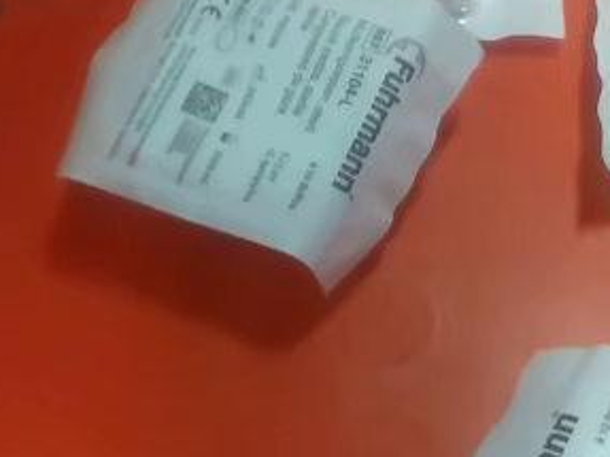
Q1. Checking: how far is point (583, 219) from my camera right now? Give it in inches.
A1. 11.9 inches

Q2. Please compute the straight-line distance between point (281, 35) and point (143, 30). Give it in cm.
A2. 3.2 centimetres

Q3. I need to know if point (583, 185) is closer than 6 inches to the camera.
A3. no

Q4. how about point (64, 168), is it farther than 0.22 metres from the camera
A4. yes

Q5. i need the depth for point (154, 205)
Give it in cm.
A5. 28.5 centimetres

